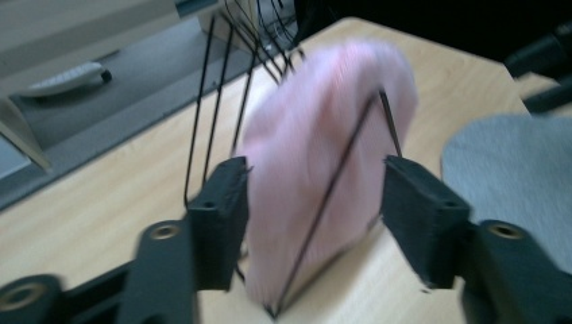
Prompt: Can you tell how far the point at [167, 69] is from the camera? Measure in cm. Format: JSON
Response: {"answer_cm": 165.7}

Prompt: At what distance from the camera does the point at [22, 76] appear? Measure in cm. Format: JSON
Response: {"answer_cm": 101.9}

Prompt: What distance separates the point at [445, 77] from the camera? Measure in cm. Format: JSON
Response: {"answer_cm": 44.2}

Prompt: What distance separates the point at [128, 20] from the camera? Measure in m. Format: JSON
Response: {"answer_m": 1.159}

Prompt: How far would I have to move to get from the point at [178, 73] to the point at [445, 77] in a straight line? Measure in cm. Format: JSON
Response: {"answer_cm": 149.0}

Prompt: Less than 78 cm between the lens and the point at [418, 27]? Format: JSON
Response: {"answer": false}

